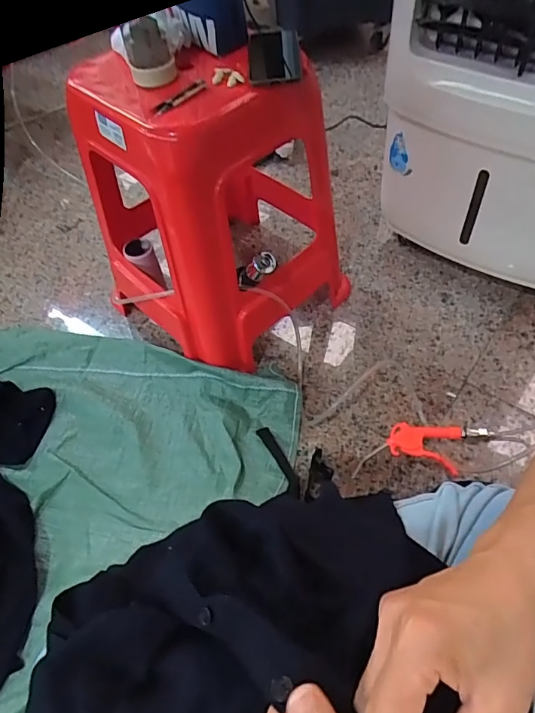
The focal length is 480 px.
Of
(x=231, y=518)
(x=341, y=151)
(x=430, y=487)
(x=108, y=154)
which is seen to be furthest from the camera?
(x=341, y=151)

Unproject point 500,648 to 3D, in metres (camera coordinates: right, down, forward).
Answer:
(0.114, 0.143, 0.235)

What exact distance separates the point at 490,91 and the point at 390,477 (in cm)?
63.0

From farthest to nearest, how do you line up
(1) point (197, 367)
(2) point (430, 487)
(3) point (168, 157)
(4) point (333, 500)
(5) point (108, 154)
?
(1) point (197, 367) > (2) point (430, 487) > (5) point (108, 154) > (3) point (168, 157) > (4) point (333, 500)

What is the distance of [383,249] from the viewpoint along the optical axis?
3.827ft

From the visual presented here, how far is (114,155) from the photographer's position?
71.3 cm

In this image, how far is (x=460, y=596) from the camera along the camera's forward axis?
0.816 feet

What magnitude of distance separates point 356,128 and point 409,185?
0.590m

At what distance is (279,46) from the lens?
149.6cm

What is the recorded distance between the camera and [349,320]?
104.1 centimetres

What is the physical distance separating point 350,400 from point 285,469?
191 mm

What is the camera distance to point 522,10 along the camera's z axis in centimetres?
64.4

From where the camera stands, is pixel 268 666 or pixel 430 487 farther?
pixel 430 487

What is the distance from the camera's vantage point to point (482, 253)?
0.994 m

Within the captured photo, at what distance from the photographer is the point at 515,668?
0.768 ft

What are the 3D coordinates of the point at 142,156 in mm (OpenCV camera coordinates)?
(-178, -283, 682)

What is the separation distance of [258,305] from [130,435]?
343mm

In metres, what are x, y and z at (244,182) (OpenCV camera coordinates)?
(-0.053, -0.404, 1.119)

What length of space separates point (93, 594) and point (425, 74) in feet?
2.775

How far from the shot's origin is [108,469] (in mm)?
876

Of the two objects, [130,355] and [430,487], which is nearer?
[430,487]

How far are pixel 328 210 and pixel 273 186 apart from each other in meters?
0.138
